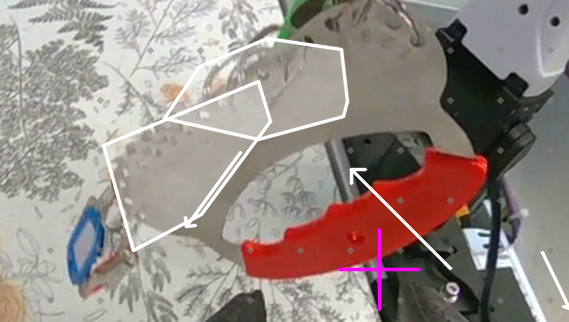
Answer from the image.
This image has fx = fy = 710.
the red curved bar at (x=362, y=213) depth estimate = 24.5 cm
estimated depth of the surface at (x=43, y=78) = 49.7 cm
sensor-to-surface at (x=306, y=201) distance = 49.8 cm
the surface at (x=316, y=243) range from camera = 25.0 cm
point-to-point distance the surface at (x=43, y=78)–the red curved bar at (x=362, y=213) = 32.5 cm
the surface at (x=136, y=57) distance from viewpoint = 53.8 cm
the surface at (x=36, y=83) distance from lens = 49.1 cm
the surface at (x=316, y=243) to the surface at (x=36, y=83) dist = 30.9 cm
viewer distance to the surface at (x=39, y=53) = 51.1 cm
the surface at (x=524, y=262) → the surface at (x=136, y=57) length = 33.1 cm
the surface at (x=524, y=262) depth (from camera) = 52.6 cm
